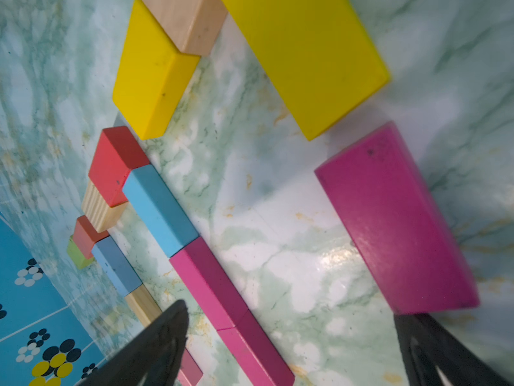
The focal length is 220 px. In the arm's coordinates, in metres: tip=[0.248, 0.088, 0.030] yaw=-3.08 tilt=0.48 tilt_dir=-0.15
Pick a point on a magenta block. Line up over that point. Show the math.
Magenta block: at (262, 363)
Going straight down, the gripper lands at: (308, 274)
Error right in the image ≈ -0.027 m
Error up in the image ≈ -0.074 m
Image right, in the arm's axes = (cos(yaw), sin(yaw)) = (cos(-3.08), sin(-3.08)) = (-0.998, -0.062)
Image up, in the arm's axes = (-sin(yaw), cos(yaw)) = (0.062, -0.998)
Move = error right × image right + error up × image up = -0.027 × (-0.998, -0.062) + (-0.074) × (0.062, -0.998) = (0.022, 0.076) m
Goal = tip + move = (0.248, 0.088) + (0.022, 0.076) = (0.270, 0.164) m
Distance to move = √(0.022² + 0.076²) = 0.079 m
Lined up to begin with (within 0.02 m)? 0.079 ≥ 0.02, so no
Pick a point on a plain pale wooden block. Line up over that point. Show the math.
Plain pale wooden block: at (191, 20)
Going straight down, the gripper lands at: (308, 274)
Error right in the image ≈ -0.045 m
Error up in the image ≈ 0.107 m
Image right, in the arm's axes = (cos(yaw), sin(yaw)) = (cos(-3.08), sin(-3.08)) = (-0.998, -0.062)
Image up, in the arm's axes = (-sin(yaw), cos(yaw)) = (0.062, -0.998)
Move = error right × image right + error up × image up = -0.045 × (-0.998, -0.062) + 0.107 × (0.062, -0.998) = (0.052, -0.104) m
Goal = tip + move = (0.248, 0.088) + (0.052, -0.104) = (0.300, -0.016) m
Distance to move = √(0.052² + (-0.104)²) = 0.116 m
Lined up to begin with (within 0.02 m)? 0.116 ≥ 0.02, so no
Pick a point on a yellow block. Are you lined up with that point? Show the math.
Yellow block: at (155, 71)
Going straight down, the gripper lands at: (308, 274)
Error right in the image ≈ -0.071 m
Error up in the image ≈ 0.093 m
Image right, in the arm's axes = (cos(yaw), sin(yaw)) = (cos(-3.08), sin(-3.08)) = (-0.998, -0.062)
Image up, in the arm's axes = (-sin(yaw), cos(yaw)) = (0.062, -0.998)
Move = error right × image right + error up × image up = -0.071 × (-0.998, -0.062) + 0.093 × (0.062, -0.998) = (0.077, -0.088) m
Goal = tip + move = (0.248, 0.088) + (0.077, -0.088) = (0.325, 0.000) m
Distance to move = √(0.077² + (-0.088)²) = 0.117 m
Lined up (within 0.02 m)? 0.117 ≥ 0.02, so no
